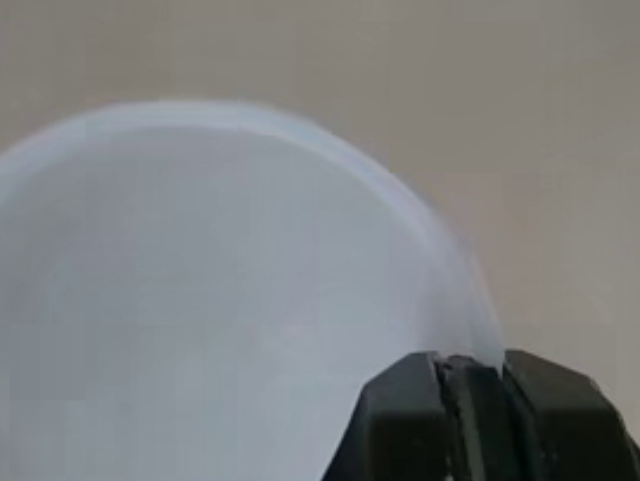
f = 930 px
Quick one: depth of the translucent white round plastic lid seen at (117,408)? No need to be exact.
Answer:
Depth: 4 in.
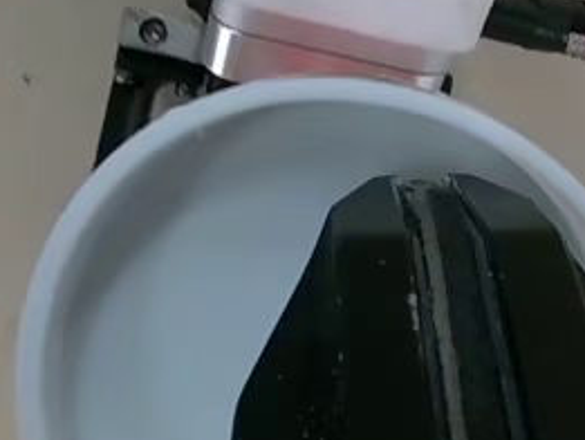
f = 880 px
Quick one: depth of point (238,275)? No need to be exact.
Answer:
Depth: 4 in.
